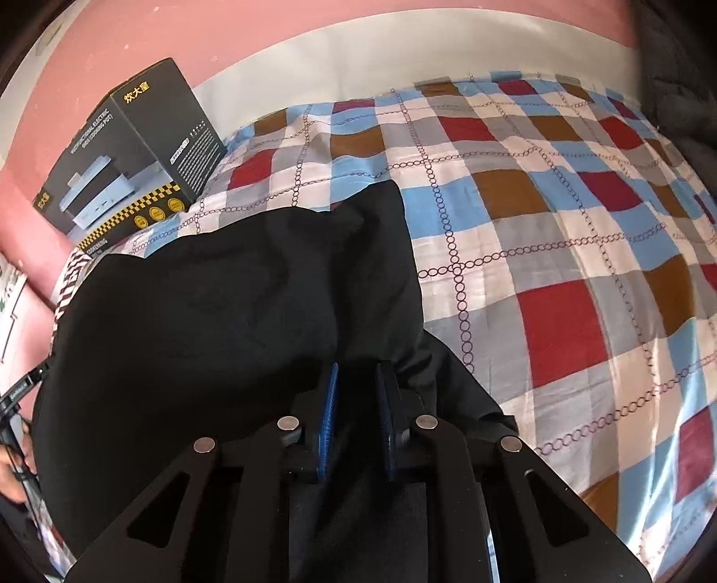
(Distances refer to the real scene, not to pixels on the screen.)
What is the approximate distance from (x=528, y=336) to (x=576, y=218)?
0.145 m

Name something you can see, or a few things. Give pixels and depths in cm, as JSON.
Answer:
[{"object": "checked bedspread", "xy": [559, 269], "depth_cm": 17.6}]

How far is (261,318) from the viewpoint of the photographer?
0.153m

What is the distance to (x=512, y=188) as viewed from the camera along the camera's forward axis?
229 millimetres

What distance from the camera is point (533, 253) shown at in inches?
7.43

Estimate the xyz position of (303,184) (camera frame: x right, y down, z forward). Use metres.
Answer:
(-0.061, -0.134, 0.294)

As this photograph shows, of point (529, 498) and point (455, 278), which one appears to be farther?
point (455, 278)

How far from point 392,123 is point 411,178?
133 millimetres

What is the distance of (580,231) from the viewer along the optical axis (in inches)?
7.36

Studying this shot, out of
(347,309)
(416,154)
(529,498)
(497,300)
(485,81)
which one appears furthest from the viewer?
(485,81)

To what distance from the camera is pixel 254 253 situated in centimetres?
17.0

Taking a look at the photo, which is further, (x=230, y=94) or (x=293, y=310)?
(x=230, y=94)

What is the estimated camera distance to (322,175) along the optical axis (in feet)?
0.966

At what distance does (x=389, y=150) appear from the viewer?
294 millimetres

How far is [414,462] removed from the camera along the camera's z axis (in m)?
0.068

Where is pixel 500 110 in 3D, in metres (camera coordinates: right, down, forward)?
(0.221, -0.292, 0.306)

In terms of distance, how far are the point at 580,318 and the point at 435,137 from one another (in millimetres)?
267

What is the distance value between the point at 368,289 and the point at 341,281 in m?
0.015
